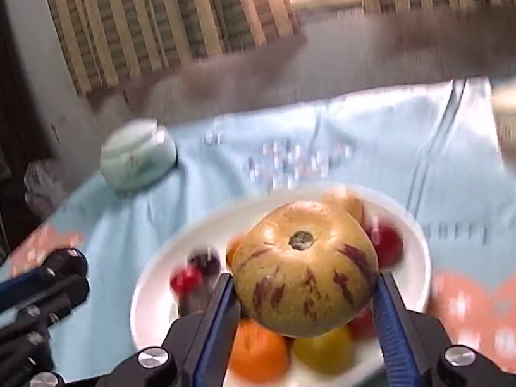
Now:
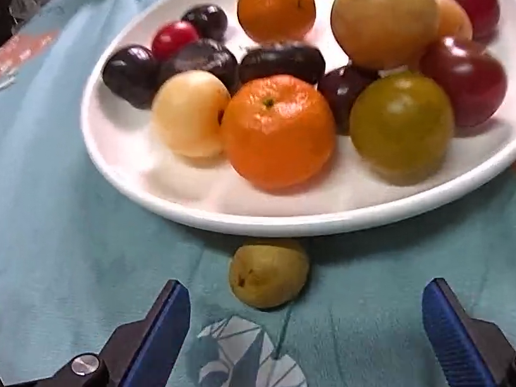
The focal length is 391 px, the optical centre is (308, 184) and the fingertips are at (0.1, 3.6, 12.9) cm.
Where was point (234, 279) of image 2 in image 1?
out of view
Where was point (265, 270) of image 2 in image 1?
out of view
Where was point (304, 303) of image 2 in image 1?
out of view
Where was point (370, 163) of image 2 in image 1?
[308, 367]
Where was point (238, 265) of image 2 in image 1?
out of view
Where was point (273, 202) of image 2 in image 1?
out of view
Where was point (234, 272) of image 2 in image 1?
out of view
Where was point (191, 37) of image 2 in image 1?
[197, 281]
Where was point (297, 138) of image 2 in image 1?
[265, 359]
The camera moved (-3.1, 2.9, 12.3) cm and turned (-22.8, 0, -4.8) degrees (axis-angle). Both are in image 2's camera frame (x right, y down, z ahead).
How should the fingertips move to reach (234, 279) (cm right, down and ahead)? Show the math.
In image 1: out of view, so can't triangulate
Depth by eye ≈ 12.9 cm
Right of the camera ≈ -2.6 cm
Down from the camera ≈ 3.2 cm
Offset = (right, down, depth) - fingertips = (-2.6, 3.2, 12.9) - (0.1, 3.6, 12.9) = (-2.7, -0.4, 0.0) cm
Between the fingers? maybe
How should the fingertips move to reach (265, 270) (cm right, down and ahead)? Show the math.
In image 1: out of view, so can't triangulate
Depth by eye ≈ 12.5 cm
Right of the camera = (x - centre x) · depth / focal length = (265 - 308) · 12.5 / 391 = -1.4 cm
Down from the camera = (y - centre y) · depth / focal length = (270 - 184) · 12.5 / 391 = 2.7 cm
Offset = (right, down, depth) - fingertips = (-1.4, 2.7, 12.5) - (0.1, 3.6, 12.9) = (-1.5, -0.9, -0.4) cm
Between the fingers? yes
